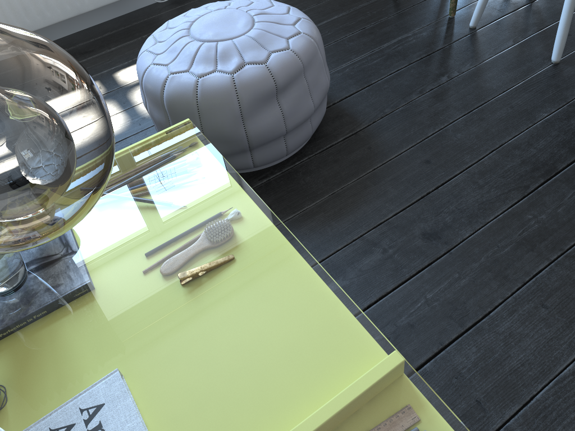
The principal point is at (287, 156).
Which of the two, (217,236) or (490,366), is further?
(217,236)

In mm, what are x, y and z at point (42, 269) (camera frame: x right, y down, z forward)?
(-5078, 2344, 10245)

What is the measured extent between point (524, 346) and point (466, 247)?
271 mm

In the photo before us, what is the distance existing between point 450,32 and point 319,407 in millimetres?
9297

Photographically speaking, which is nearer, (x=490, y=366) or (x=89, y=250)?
(x=490, y=366)

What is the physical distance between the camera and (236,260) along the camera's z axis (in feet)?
34.6

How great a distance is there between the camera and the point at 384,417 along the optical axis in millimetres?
9236

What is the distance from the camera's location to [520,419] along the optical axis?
95 centimetres

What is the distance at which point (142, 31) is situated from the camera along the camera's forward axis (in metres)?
2.40

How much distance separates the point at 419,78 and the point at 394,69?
0.11 meters

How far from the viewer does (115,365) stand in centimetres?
1008

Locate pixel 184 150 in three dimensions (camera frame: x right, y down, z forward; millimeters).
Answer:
(-2195, -126, 10531)

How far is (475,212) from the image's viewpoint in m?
1.34

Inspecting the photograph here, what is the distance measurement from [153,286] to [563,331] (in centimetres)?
1033

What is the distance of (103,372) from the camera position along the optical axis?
32.8ft

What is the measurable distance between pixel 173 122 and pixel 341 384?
374 inches

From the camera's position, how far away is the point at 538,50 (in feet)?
6.12

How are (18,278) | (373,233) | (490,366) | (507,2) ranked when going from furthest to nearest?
1. (507,2)
2. (373,233)
3. (490,366)
4. (18,278)

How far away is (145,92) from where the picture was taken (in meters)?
1.46

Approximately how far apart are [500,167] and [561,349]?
552 millimetres

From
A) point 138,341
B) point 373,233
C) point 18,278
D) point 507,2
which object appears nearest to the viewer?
point 18,278

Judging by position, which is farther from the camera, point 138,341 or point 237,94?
point 138,341

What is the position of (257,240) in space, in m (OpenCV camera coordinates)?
(-0.64, 1.79, 10.52)
